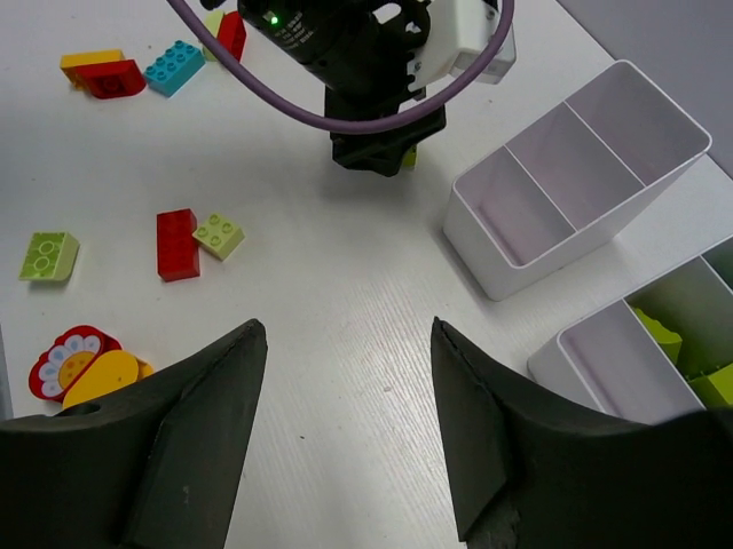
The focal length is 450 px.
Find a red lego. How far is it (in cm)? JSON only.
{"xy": [176, 246], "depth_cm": 40.1}
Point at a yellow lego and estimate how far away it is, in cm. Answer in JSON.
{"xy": [93, 57], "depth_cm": 48.4}
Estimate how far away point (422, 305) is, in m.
0.399
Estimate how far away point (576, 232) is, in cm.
32.3
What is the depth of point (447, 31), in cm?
29.4
